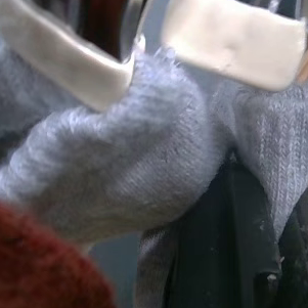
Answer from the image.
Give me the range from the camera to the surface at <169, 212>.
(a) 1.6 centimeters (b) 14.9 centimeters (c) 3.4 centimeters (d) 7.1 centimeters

(d) 7.1 centimeters

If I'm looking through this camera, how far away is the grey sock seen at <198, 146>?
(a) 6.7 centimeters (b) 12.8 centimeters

(a) 6.7 centimeters

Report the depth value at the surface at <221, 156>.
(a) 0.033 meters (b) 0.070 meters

(b) 0.070 meters

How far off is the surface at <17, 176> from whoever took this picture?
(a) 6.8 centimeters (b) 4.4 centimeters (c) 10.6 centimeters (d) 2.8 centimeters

(a) 6.8 centimeters

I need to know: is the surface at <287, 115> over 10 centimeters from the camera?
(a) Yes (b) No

(b) No

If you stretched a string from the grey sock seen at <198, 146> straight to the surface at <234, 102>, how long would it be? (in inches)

0.5 inches

